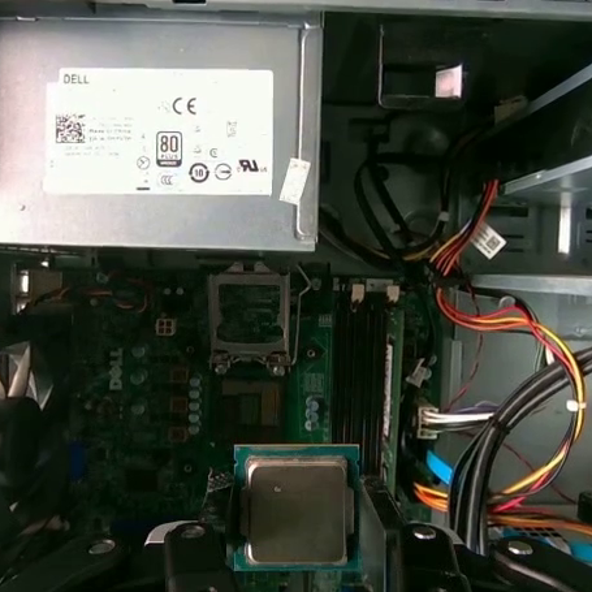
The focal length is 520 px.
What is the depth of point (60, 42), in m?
0.174
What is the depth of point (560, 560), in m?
0.099
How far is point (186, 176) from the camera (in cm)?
17.7
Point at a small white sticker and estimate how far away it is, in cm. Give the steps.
Pixel: (299, 167)
Edges: (289, 202), (301, 159)
Size in the image = sqrt((301 - 289)^2 + (202 - 159)^2) = 45 px
True size: about 1.5 cm
Depth = focal length * true size / size in the image = 520 * 1.5 / 45 = 17.3 cm
